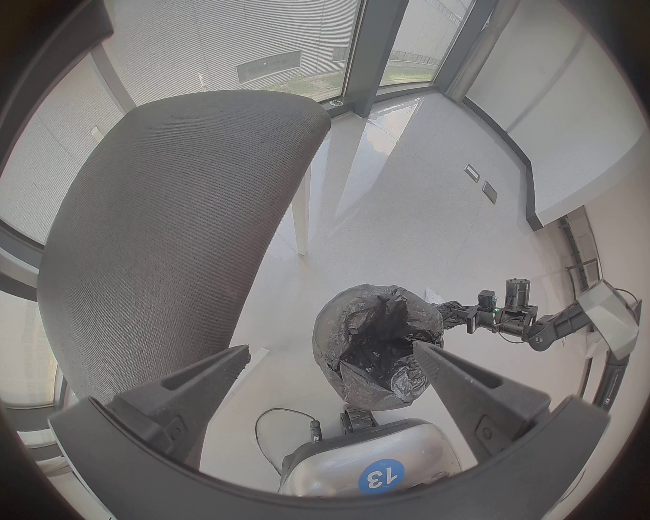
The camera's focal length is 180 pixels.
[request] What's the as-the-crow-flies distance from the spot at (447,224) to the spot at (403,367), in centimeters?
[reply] Around 64.9 cm.
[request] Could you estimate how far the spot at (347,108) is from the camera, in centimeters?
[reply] Around 75.2 cm.
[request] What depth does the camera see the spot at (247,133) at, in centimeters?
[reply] Around 10.5 cm.
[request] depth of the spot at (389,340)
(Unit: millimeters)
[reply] Around 361 mm.
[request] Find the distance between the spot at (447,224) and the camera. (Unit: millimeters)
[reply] Around 665 mm.
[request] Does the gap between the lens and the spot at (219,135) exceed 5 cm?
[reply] Yes.
